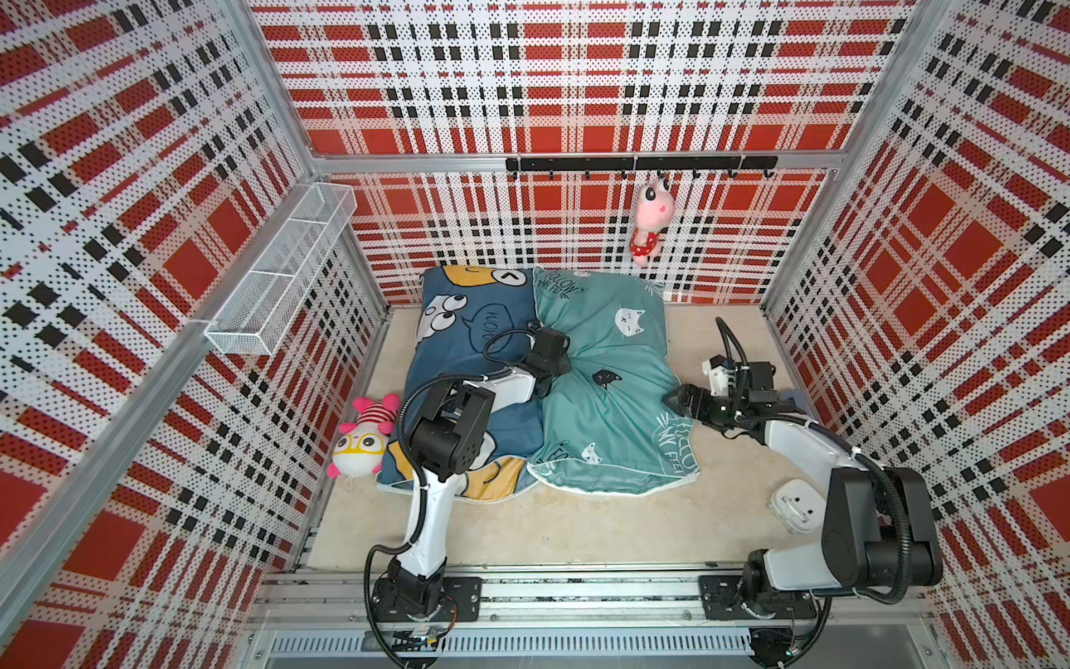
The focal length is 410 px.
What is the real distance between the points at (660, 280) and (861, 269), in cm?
49.5
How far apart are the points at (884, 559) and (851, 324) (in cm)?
65.2
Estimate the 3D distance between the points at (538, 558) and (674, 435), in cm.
38.3
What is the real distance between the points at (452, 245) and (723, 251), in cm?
75.6
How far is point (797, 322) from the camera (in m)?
1.14
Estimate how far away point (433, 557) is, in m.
0.64
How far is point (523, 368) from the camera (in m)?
0.80
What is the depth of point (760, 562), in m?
0.67
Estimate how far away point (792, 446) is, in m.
0.58
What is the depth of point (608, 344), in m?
1.03
